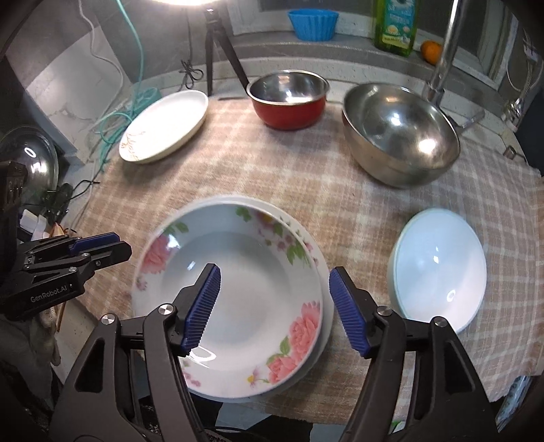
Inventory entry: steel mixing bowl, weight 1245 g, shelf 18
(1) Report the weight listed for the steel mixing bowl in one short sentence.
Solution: The steel mixing bowl is listed at 1245 g.
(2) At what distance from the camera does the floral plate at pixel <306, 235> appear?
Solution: 18.3 cm
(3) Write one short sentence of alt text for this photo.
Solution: A black two-fingered gripper hovers over a counter set with plates and bowls.
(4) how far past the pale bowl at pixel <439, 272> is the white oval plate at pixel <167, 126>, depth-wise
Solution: 17.5 cm
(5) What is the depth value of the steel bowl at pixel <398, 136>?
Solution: 21.1 cm
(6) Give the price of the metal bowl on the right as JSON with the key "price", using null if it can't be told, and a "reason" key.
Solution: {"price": null, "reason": "The photo can't show what the bowl cost."}
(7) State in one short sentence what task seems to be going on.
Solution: A gripper seems to be handling or sorting dishes and bowls on a counter.
